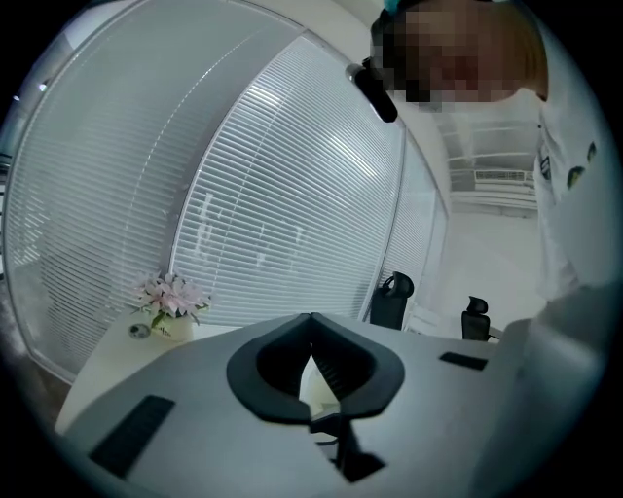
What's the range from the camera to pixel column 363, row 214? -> 77.8 centimeters
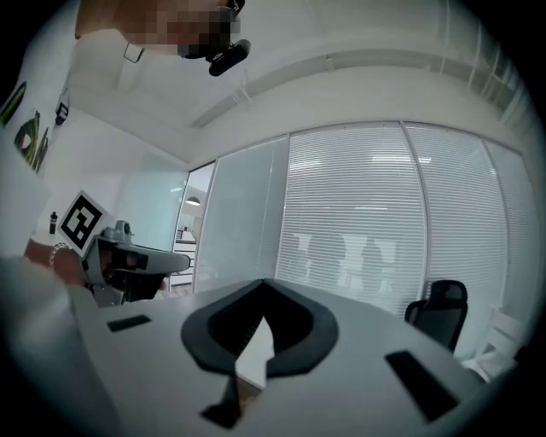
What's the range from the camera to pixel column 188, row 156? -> 223.1 centimeters
